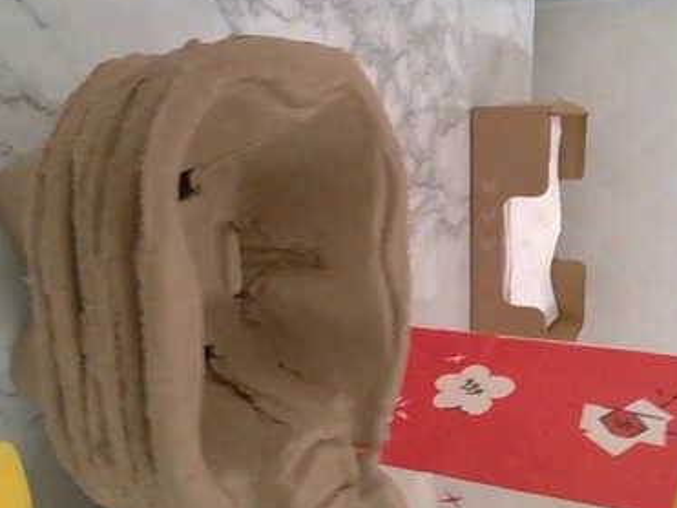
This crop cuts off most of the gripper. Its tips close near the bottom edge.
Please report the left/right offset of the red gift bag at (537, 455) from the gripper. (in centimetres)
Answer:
Right: 7.5 centimetres.
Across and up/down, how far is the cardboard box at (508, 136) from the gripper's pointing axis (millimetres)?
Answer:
Right: 107 millimetres, down: 100 millimetres.
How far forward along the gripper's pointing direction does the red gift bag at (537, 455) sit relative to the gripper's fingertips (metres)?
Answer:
0.150 metres.
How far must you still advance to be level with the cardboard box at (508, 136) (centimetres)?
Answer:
42.1 centimetres.
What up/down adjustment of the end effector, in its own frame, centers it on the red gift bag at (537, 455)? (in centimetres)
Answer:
Down: 14.2 centimetres.
